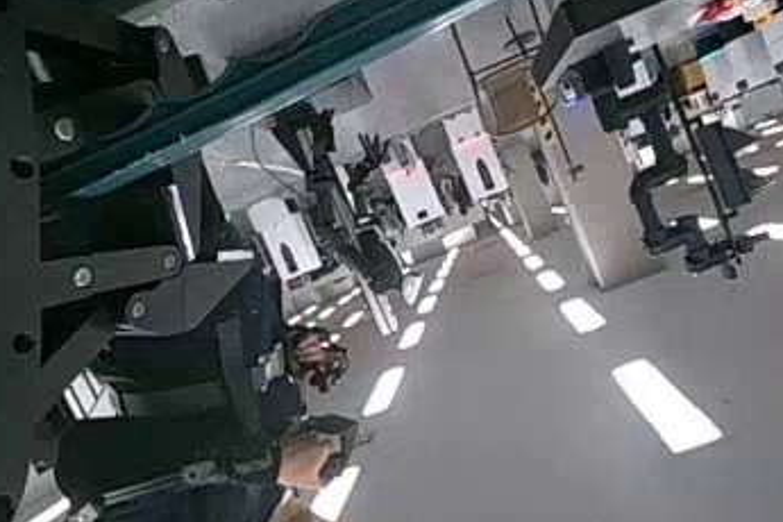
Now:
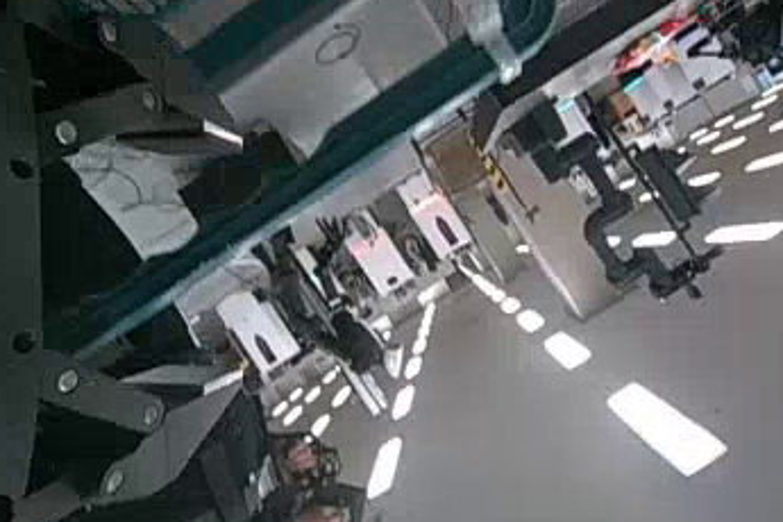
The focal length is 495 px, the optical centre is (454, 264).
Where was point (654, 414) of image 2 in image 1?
[656, 391]
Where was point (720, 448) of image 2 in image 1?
[715, 434]
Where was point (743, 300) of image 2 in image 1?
[773, 299]
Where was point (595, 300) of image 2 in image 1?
[620, 272]
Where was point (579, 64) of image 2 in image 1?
[665, 4]
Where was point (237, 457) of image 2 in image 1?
[249, 335]
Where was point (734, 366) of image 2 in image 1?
[748, 360]
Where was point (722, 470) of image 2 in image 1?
[713, 455]
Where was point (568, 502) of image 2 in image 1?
[553, 456]
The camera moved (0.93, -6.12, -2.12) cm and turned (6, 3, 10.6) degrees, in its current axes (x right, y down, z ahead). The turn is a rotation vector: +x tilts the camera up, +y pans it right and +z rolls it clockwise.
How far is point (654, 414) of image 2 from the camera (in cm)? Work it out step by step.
Same point in image 1: (656, 391)
Lens distortion: small
Without the rotation = (656, 391) rotated by (-6, -3, -10.6) degrees = (656, 406)
Parallax in y = 406 - 414 = -8 px, too small to triangulate
Depth: about 329.3 cm
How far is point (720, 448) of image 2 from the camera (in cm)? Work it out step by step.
Same point in image 1: (715, 434)
Lens distortion: small
Without the rotation = (715, 434) rotated by (-6, -3, -10.6) degrees = (723, 438)
Parallax in y = 438 - 448 = -10 px
Pixels from centre = 438 - 264 = 174 px
Depth = (focal length * move down - pixels from centre * move ahead) / parallax = (495 * (-6.12) - 174 * (-2.12)) / (-10) = (-3029.4 - (-368.88)) / (-10) = -2660.52 / (-10) = 266.1 cm
